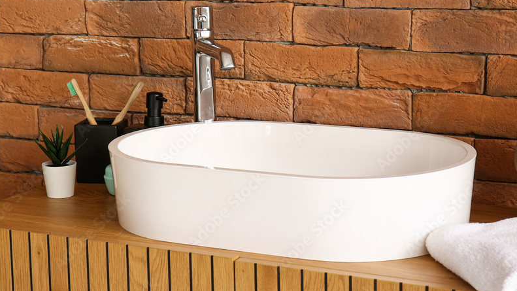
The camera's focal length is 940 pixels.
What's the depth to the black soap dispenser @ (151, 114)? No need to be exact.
About 155 centimeters from the camera.
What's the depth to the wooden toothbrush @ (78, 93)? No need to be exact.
About 159 centimeters from the camera.
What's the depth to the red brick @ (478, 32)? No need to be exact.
About 145 centimeters from the camera.
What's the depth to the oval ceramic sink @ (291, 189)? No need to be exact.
About 121 centimeters from the camera.
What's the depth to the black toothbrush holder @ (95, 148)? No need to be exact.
About 155 centimeters from the camera.
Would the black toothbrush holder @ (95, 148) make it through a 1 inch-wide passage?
no
